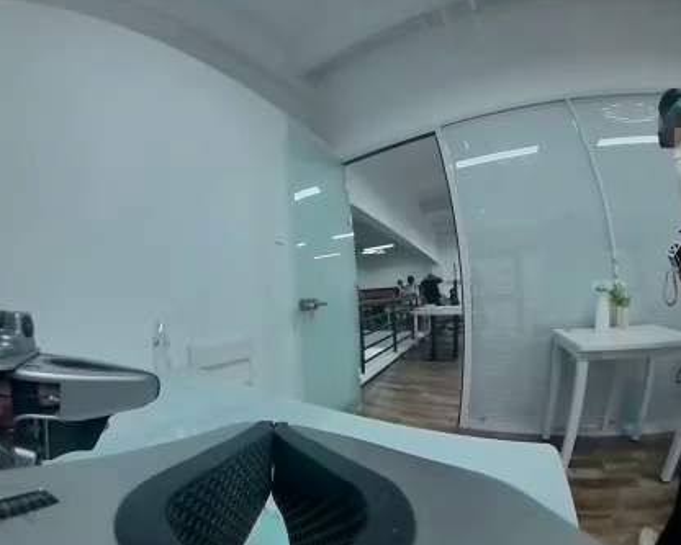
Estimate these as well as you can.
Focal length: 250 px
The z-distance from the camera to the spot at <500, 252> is 171.2 centimetres.
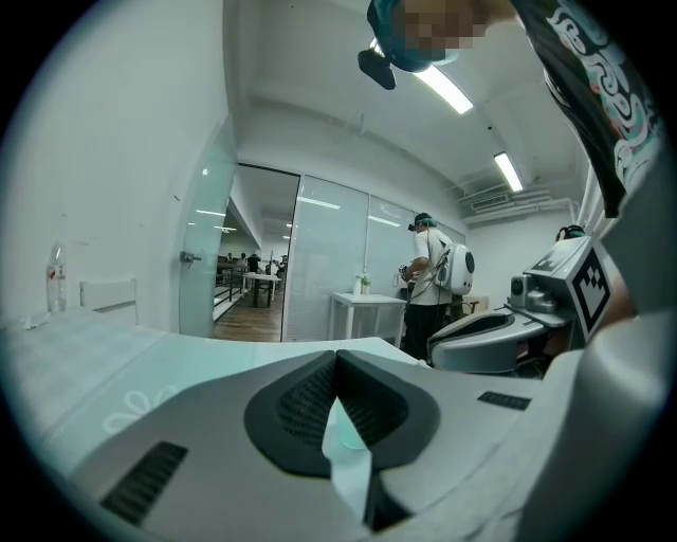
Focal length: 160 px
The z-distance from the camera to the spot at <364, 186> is 240.5 centimetres.
